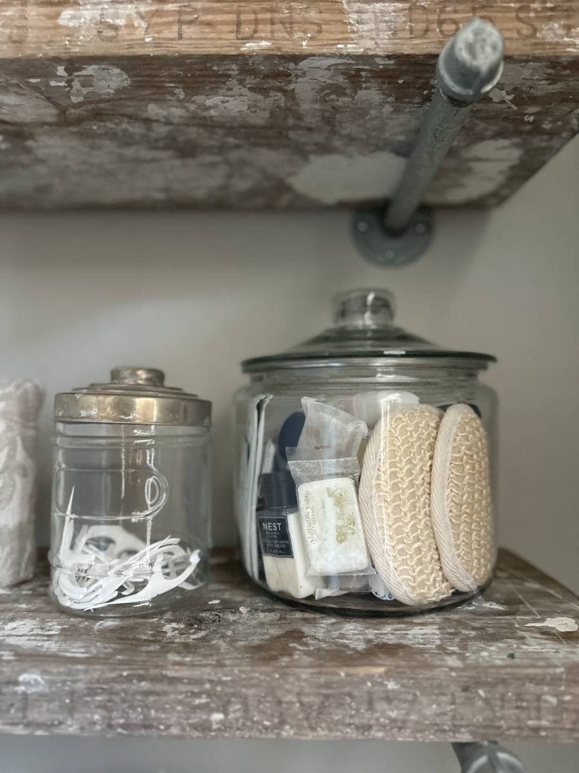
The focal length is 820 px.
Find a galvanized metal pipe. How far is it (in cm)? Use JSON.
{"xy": [447, 112], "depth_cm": 54.1}
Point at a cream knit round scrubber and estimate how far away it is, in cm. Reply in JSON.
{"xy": [402, 504], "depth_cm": 56.5}
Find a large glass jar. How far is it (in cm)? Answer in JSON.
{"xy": [367, 468], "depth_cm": 56.8}
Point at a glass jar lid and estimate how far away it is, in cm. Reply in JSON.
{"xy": [362, 339], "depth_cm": 64.4}
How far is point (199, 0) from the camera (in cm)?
52.0
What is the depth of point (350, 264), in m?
0.800
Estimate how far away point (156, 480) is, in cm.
64.5
